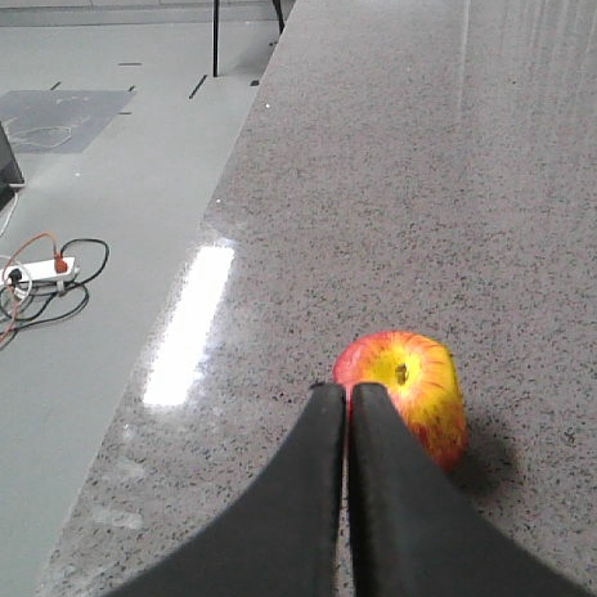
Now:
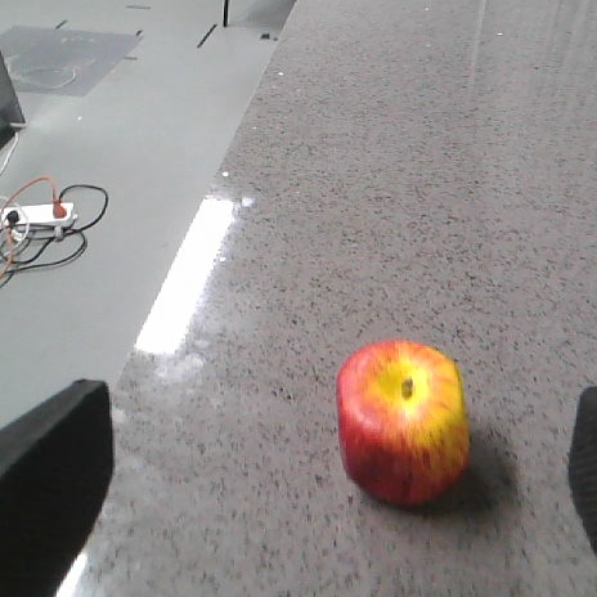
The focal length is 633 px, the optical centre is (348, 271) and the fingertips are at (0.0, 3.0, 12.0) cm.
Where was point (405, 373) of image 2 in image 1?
[399, 360]
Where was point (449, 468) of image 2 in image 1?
[447, 447]
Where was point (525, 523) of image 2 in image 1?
[528, 500]
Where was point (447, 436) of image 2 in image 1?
[442, 414]
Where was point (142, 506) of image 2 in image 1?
[150, 512]
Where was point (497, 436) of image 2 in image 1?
[495, 422]
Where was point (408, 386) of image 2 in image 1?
[402, 371]
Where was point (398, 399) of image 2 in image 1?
[393, 384]
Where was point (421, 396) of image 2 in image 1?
[414, 379]
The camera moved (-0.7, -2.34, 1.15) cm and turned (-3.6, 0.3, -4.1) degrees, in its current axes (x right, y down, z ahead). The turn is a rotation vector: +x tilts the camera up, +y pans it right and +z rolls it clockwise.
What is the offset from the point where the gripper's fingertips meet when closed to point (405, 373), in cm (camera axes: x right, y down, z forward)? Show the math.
Same point in image 1: (399, 360)
Lens distortion: small
Corrected for the turn = (399, 360) rotated by (3.6, -0.3, 4.1) degrees = (390, 323)
Disparity in y = 323 - 373 = -50 px
Pixels from centre = 323 - 271 = 52 px
Depth = (focal length * move down - pixels from centre * move ahead) / disparity = (633 * (-2.34) - 52 * 1.15) / (-50) = (-1481.22 - 59.8) / (-50) = -1541.02 / (-50) = 30.8 cm
Right of the camera = (x - centre x) * depth / focal length = (405 - 348) * 30.8 / 633 = 2.8 cm
Down from the camera = (y - centre y) * depth / focal length = (373 - 271) * 30.8 / 633 = 5.0 cm
From the fingertips = (right, down, depth) - fingertips = (2.8, 5.0, 30.8) - (0.0, 3.0, 12.0) = (2.8, 2.0, 18.8) cm
Between the fingers? no
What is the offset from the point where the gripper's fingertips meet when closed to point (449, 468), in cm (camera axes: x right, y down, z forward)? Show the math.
Same point in image 1: (447, 447)
Lens distortion: small
Corrected for the turn = (447, 447) rotated by (3.6, -0.3, 4.1) degrees = (431, 411)
Disparity in y = 411 - 468 = -57 px
Pixels from centre = 411 - 271 = 140 px
Depth = (focal length * move down - pixels from centre * move ahead) / disparity = (633 * (-2.34) - 140 * 1.15) / (-57) = (-1481.22 - 161) / (-57) = -1642.22 / (-57) = 28.8 cm
Right of the camera = (x - centre x) * depth / focal length = (449 - 348) * 28.8 / 633 = 4.6 cm
Down from the camera = (y - centre y) * depth / focal length = (468 - 271) * 28.8 / 633 = 9.0 cm
From the fingertips = (right, down, depth) - fingertips = (4.6, 9.0, 28.8) - (0.0, 3.0, 12.0) = (4.6, 6.0, 16.8) cm
Between the fingers? no
